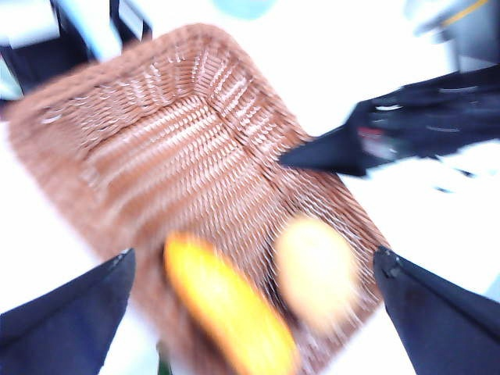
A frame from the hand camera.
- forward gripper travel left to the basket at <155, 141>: 21.0 centimetres
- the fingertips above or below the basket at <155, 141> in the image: below
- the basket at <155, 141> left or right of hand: left
